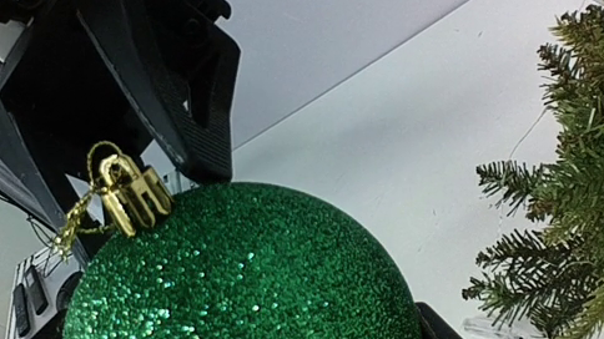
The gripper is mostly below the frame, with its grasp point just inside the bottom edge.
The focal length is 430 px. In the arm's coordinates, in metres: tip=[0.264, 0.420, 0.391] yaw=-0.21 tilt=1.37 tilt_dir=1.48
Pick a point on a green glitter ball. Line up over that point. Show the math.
Green glitter ball: at (258, 303)
Spot straight below the gripper: (243, 336)
Offset right in the image ≈ 0.019 m
Offset up in the image ≈ -0.007 m (as if seen from straight overhead; perspective puts the point's pixel above the landing spot)
Image right, in the arm's axes = (cos(yaw), sin(yaw)) = (cos(-0.21), sin(-0.21)) = (0.978, -0.208)
Image up, in the arm's axes = (-sin(yaw), cos(yaw)) = (0.208, 0.978)
Move = offset right × image right + offset up × image up = 0.019 × (0.978, -0.208) + (-0.007) × (0.208, 0.978) = (0.017, -0.011) m
Goal = tip + move = (0.264, 0.420) + (0.017, -0.011) = (0.281, 0.409) m
Distance to move = √(0.017² + (-0.011)²) = 0.02025 m
Lined up before moving (within 0.02 m)? 0.02025 ≥ 0.02, so no
